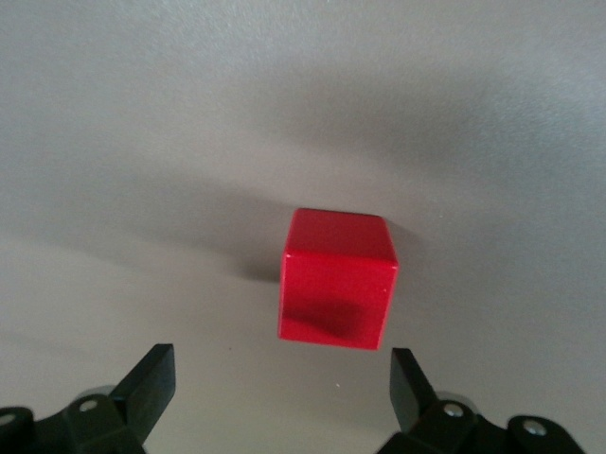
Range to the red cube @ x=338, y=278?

It's about 165 mm away.

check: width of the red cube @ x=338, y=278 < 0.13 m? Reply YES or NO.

YES.

